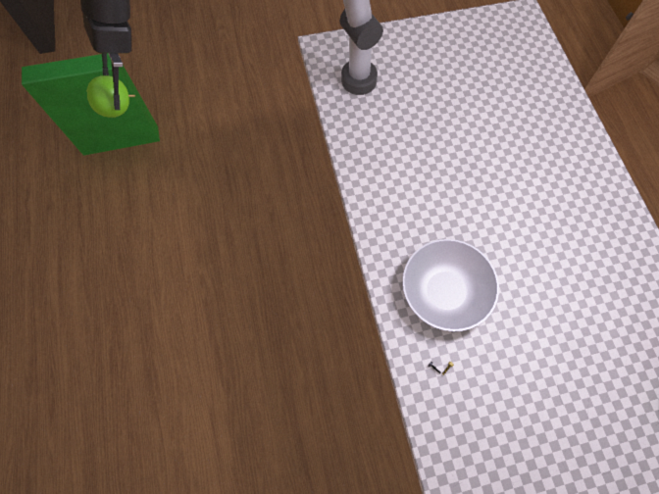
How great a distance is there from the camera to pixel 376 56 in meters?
1.186

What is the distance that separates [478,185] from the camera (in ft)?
3.421

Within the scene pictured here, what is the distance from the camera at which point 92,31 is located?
720 millimetres

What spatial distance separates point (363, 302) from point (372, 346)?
15.3cm

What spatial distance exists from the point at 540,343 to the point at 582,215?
0.301 meters

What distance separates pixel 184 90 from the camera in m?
2.054

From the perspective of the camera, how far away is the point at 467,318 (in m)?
0.914

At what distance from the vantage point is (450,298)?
0.944 m

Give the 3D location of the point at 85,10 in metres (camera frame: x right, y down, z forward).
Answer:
(-0.336, -0.328, 0.714)

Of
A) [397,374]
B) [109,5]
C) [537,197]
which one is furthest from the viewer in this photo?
[537,197]

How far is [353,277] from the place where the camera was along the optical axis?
5.658 ft

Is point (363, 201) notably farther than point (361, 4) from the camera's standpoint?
Yes

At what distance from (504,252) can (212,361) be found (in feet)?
3.411

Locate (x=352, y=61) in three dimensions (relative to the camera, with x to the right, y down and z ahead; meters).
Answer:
(0.051, -0.403, 1.073)

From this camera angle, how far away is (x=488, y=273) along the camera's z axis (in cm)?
92.9

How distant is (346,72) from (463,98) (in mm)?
277

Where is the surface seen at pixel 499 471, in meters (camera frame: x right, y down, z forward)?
(0.291, 0.385, 0.828)

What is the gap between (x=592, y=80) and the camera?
6.167 ft

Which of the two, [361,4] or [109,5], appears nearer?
[109,5]

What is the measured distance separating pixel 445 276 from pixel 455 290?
0.033 metres

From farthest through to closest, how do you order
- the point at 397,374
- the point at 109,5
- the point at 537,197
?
the point at 537,197, the point at 397,374, the point at 109,5

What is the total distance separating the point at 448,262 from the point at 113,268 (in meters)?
1.262
